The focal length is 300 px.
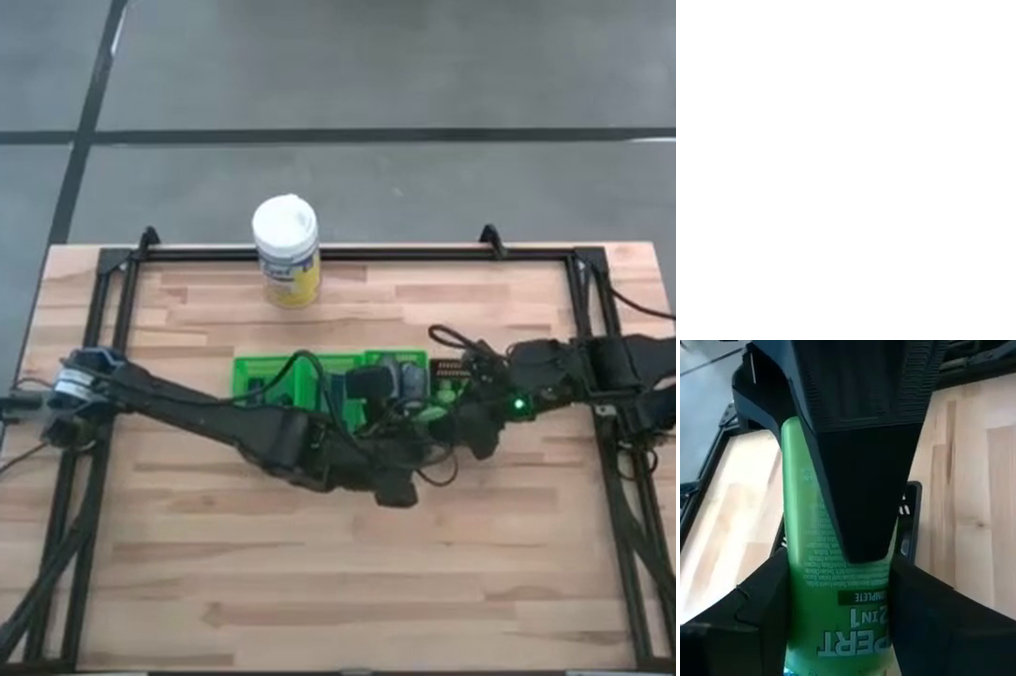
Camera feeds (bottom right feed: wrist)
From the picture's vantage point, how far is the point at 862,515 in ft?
0.253

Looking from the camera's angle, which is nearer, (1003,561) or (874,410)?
(874,410)

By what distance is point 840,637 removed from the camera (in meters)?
0.085

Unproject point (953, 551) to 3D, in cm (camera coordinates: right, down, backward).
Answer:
(10.2, 4.3, -31.2)

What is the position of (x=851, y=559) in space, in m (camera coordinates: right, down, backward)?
(0.001, 0.014, -0.082)

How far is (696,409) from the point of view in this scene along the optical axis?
263.6cm

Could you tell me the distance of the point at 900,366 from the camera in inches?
2.86

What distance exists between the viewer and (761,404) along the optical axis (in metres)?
0.120

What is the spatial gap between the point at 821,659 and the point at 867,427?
0.212ft

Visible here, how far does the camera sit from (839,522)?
0.251 feet

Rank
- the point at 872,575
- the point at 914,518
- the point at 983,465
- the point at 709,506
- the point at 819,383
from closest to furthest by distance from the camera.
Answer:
1. the point at 819,383
2. the point at 872,575
3. the point at 914,518
4. the point at 983,465
5. the point at 709,506

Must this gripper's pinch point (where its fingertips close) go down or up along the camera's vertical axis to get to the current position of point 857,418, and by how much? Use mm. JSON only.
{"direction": "up", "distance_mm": 40}

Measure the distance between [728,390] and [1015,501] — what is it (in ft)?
9.147

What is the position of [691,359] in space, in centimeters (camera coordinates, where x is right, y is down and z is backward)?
(-181.4, -173.6, -329.8)

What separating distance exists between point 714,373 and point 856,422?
11.190ft

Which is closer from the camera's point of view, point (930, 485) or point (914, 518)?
point (914, 518)

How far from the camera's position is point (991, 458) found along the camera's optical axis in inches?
13.68

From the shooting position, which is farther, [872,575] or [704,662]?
[872,575]

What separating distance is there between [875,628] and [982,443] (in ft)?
1.071

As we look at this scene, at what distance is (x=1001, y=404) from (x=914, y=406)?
1.173ft

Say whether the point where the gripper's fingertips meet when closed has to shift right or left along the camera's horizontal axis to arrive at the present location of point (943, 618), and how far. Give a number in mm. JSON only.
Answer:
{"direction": "right", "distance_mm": 24}

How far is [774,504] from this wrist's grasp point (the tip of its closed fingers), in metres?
0.348

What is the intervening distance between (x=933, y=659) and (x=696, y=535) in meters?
0.484

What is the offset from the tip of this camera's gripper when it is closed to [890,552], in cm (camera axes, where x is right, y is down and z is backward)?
(1.7, -0.7, 1.9)

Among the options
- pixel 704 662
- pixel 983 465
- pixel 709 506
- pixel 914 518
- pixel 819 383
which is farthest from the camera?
pixel 709 506

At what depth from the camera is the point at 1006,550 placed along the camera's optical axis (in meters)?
0.296

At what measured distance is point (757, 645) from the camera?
5.6cm
